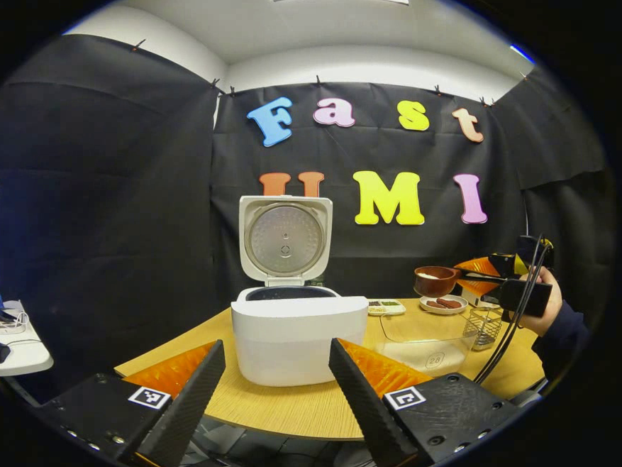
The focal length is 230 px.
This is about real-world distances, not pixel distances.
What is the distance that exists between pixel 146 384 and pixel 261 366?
279mm

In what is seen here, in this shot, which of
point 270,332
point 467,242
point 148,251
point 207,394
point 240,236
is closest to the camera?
point 207,394

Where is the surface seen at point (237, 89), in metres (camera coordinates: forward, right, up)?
(1.284, -0.490, 1.215)

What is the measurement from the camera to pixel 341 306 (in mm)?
323

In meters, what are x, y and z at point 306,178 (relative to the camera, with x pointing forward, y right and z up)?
(1.112, -0.017, 0.315)

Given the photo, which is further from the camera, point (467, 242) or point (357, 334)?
point (467, 242)

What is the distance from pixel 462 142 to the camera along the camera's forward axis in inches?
38.09

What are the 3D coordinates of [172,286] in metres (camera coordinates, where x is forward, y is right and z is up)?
(0.858, -0.620, -0.267)

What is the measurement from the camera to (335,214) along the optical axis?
3.513 feet

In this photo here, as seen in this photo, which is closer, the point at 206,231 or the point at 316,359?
the point at 316,359

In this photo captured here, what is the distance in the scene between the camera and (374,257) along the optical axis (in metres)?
1.03

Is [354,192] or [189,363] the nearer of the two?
[189,363]

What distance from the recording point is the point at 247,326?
28.5 centimetres

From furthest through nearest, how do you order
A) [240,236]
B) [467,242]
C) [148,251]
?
1. [467,242]
2. [148,251]
3. [240,236]

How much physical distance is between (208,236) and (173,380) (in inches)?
43.64

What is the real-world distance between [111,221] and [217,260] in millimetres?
606

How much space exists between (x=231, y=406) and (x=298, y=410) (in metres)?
0.11

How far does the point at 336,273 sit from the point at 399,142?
839 mm

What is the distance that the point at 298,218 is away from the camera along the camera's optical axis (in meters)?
0.56

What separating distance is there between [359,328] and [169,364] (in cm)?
30.0

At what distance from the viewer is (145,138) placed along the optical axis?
0.69 m

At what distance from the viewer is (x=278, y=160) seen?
1138 mm

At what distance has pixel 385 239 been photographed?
3.367 ft
